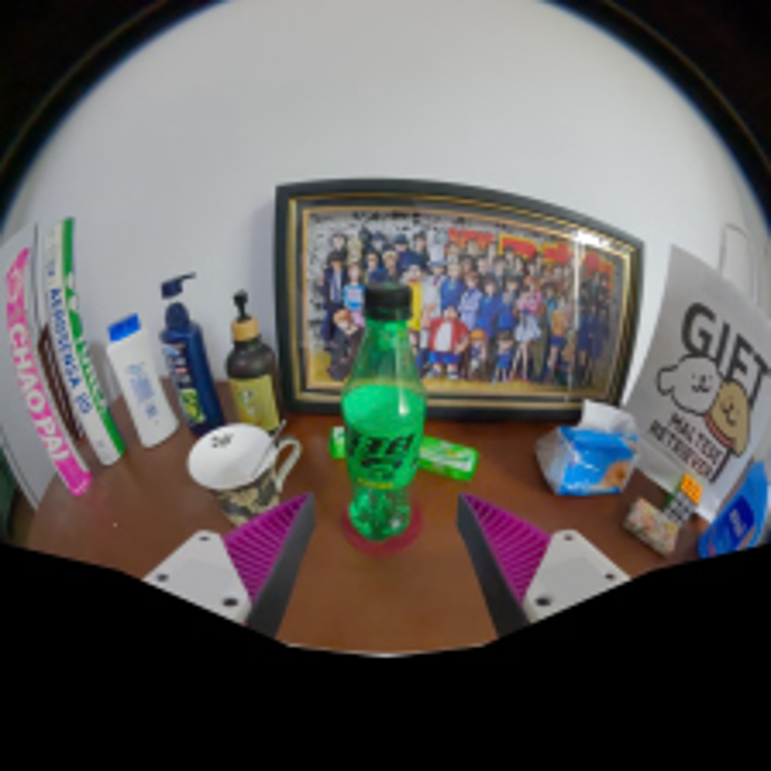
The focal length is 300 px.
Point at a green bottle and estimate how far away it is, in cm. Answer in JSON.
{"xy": [383, 397], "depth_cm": 19.4}
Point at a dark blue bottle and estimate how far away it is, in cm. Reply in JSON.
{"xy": [187, 359], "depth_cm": 34.2}
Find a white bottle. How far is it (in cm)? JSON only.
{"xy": [142, 400], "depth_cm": 34.2}
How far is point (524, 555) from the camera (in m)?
0.09
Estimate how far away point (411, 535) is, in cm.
29.5
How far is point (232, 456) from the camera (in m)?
0.30
